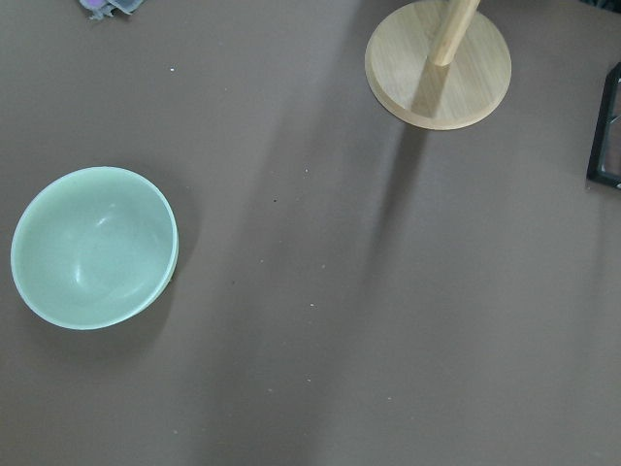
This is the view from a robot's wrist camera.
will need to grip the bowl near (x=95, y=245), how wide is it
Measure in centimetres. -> 13.5 cm.
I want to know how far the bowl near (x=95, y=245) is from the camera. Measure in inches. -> 16.3 in.
